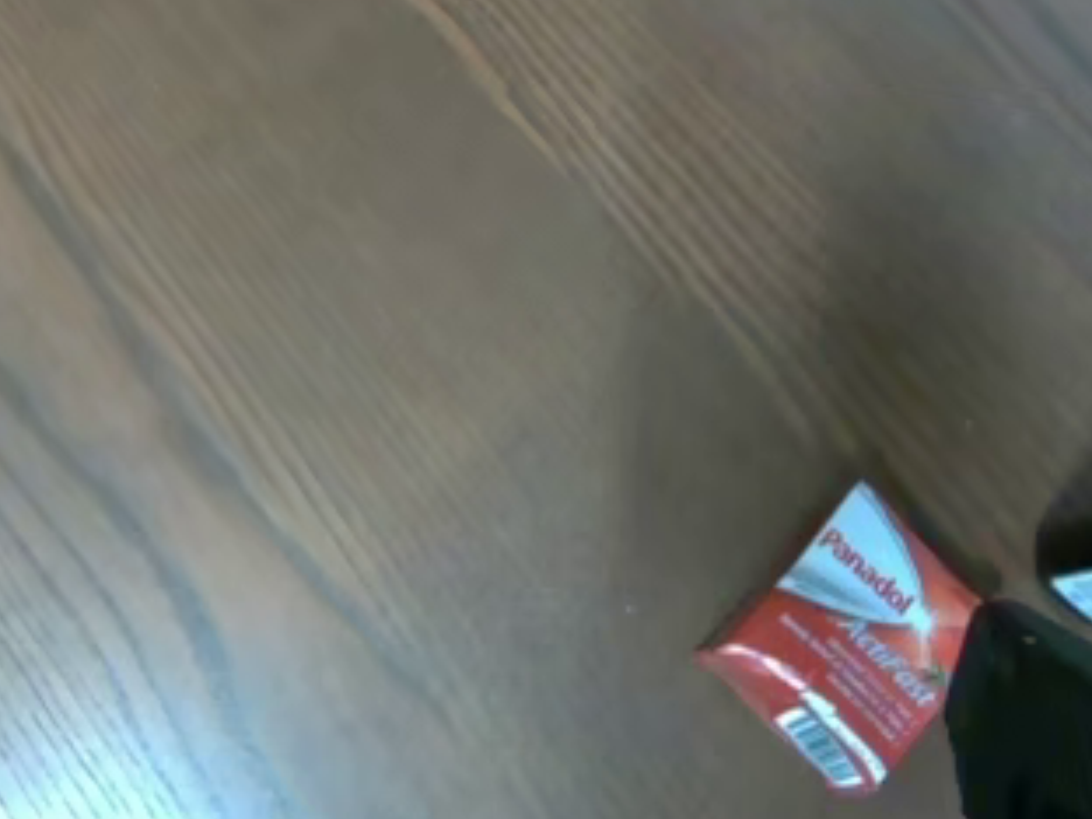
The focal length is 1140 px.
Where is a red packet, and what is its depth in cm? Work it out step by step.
Location: (841, 652)
Edge pixels: (778, 727), (939, 562)
Size in pixels = √((939 − 778)² + (727 − 562)²) = 231 px
Real size ≈ 8.4 cm
Distance = focal length × real size ÷ size in pixels = 1140 × 8.4 ÷ 231 = 41.5 cm
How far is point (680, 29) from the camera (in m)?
0.529
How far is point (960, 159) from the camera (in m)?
0.506
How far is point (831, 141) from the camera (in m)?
0.509
